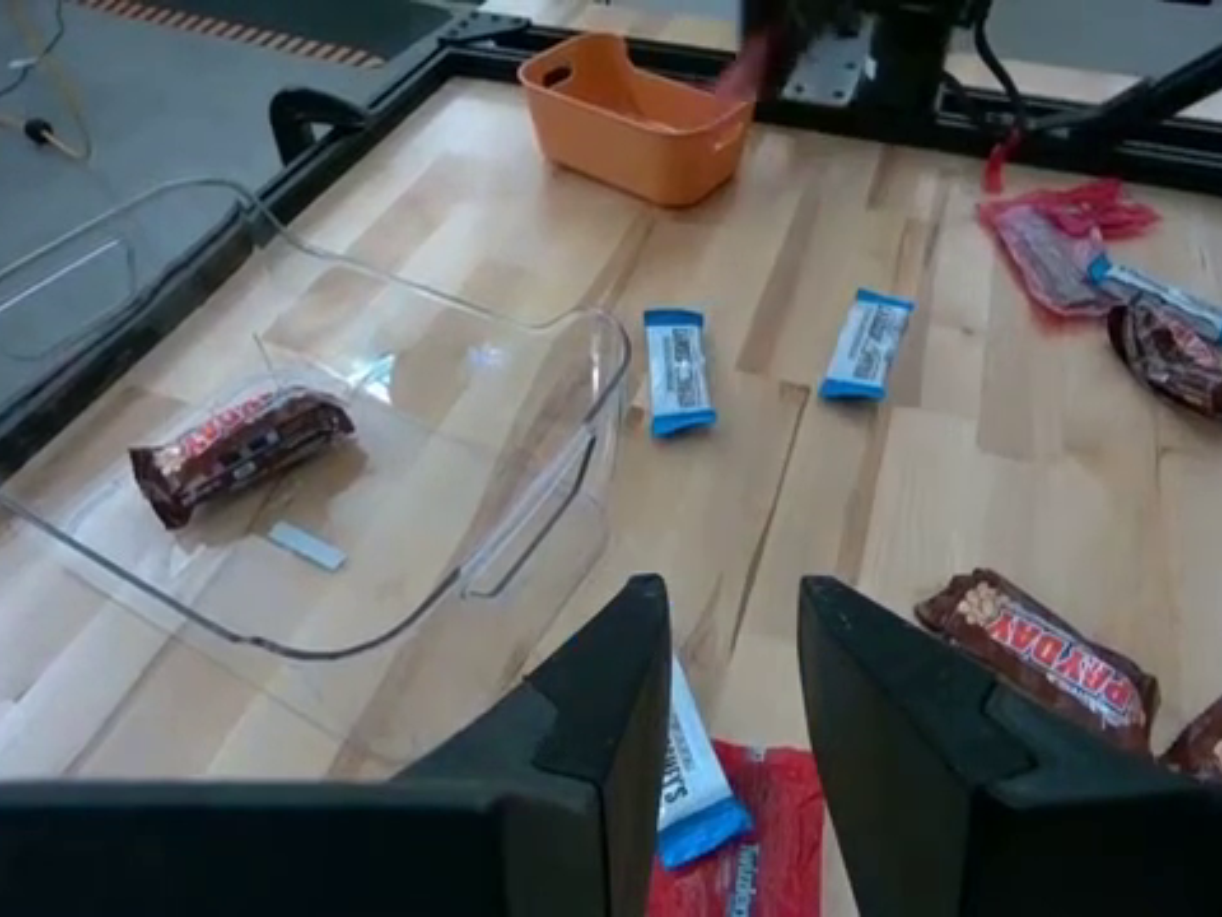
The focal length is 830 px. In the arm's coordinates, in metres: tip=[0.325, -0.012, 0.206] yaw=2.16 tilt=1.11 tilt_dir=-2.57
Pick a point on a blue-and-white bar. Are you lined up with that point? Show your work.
Blue-and-white bar: at (696, 783)
Going straight down, the gripper lands: below the picture
Gap right in the picture ≈ 0.009 m
Gap up in the picture ≈ 0.057 m
Picture right, in the arm's axes = (cos(yaw), sin(yaw)) = (cos(2.16), sin(2.16)) = (-0.556, 0.831)
Picture up, in the arm's axes = (-sin(yaw), cos(yaw)) = (-0.831, -0.556)
Move = gap right × picture right + gap up × picture up = 0.009 × (-0.556, 0.831) + 0.057 × (-0.831, -0.556) = (-0.052, -0.024) m
New position = tip + move = (0.325, -0.012) + (-0.052, -0.024) = (0.273, -0.036) m
Distance to move = √((-0.052)² + (-0.024)²) = 0.057 m
Lined up (within 0.02 m)? 0.057 ≥ 0.02, so no
